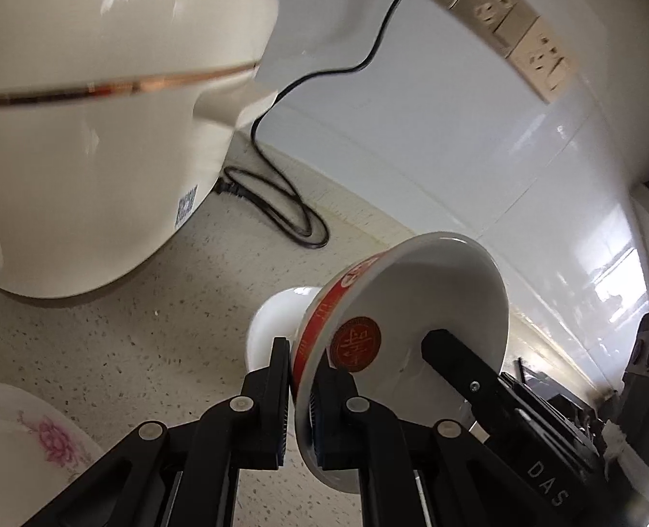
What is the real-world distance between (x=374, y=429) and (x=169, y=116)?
0.459 feet

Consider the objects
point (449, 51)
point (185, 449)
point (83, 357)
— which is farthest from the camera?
point (449, 51)

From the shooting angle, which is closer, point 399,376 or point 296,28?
point 399,376

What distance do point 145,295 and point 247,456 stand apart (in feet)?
0.58

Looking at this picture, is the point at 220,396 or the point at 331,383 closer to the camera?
the point at 331,383

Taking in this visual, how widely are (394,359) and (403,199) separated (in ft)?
0.93

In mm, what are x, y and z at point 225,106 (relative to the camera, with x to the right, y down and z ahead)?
(-46, -75, 123)

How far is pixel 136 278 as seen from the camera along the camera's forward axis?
19.6 centimetres

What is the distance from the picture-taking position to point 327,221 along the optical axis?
38.0 cm

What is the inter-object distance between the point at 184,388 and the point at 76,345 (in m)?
0.08

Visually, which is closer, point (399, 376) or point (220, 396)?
point (399, 376)

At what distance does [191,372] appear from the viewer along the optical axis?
179 mm

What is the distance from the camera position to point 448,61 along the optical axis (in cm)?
26.0

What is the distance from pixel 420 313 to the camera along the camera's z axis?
13.9cm

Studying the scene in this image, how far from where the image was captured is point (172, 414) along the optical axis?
15.4 centimetres

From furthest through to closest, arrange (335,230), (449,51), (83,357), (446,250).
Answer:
1. (335,230)
2. (449,51)
3. (83,357)
4. (446,250)

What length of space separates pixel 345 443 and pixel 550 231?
48.3 centimetres

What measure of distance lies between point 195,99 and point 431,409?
191mm

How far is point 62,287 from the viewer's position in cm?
11.2

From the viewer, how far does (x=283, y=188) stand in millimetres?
372

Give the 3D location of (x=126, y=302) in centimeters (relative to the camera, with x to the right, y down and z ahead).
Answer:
(-14.3, 2.8, 18.1)

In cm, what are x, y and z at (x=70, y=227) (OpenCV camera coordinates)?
(-11.2, -1.7, 9.6)

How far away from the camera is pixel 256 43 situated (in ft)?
0.46
